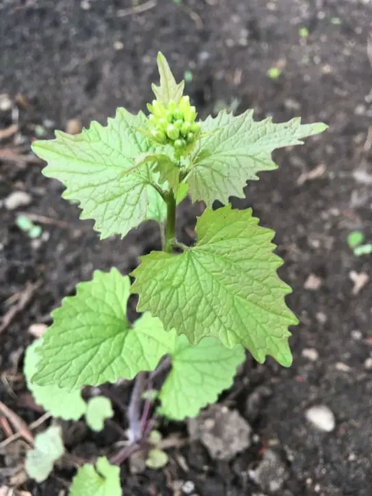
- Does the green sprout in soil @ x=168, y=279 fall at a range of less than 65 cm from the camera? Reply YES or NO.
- YES
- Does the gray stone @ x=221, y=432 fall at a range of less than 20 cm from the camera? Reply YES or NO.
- NO
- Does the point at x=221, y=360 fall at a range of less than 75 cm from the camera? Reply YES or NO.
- YES
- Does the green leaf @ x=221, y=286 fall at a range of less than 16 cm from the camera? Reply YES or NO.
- NO
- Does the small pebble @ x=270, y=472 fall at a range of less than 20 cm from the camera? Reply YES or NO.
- NO
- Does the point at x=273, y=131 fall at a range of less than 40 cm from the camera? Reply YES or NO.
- YES
